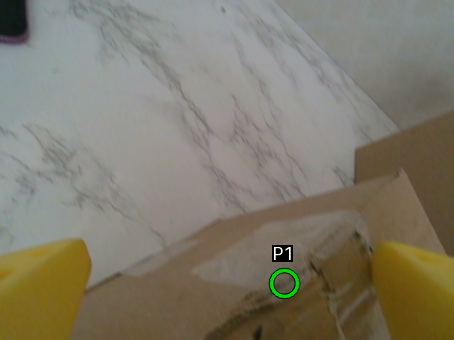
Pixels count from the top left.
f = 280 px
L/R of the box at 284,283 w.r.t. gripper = Right.
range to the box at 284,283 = 7.6 cm.
